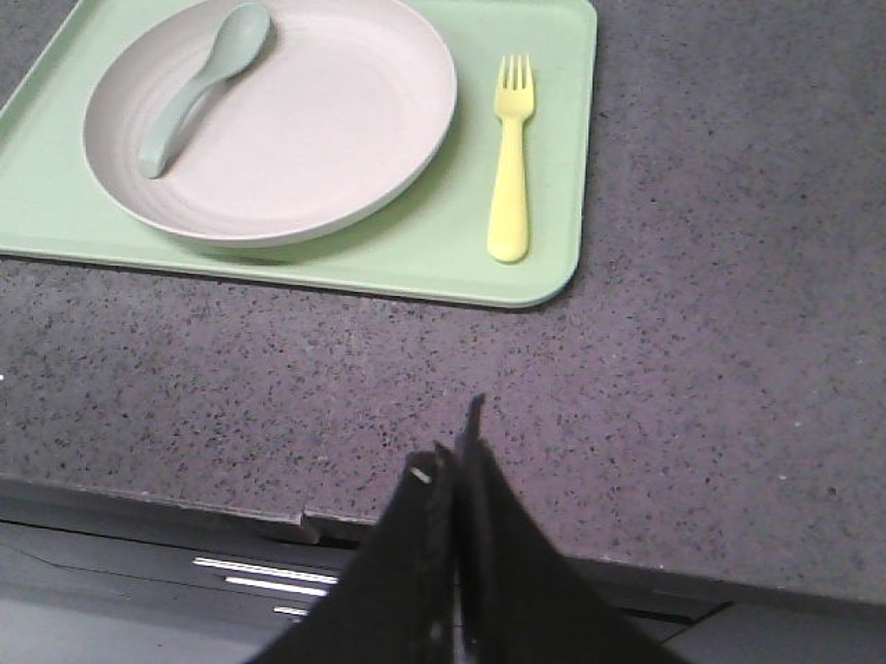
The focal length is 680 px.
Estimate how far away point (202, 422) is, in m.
0.335
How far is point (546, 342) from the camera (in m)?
0.347
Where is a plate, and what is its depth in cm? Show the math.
Location: (299, 145)
Edge pixels: (83, 123), (449, 123)
Apparent span = 449 - 83 = 366 px
Actual span ≈ 21.9 cm
Distance from the camera = focal length × actual span / apparent span = 680 × 21.9 / 366 = 40.7 cm
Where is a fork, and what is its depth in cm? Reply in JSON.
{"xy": [515, 93], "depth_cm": 43.4}
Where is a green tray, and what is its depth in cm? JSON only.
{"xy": [420, 248], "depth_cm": 38.0}
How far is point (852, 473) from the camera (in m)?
0.302
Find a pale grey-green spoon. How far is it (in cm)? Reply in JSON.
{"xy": [241, 35], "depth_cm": 46.2}
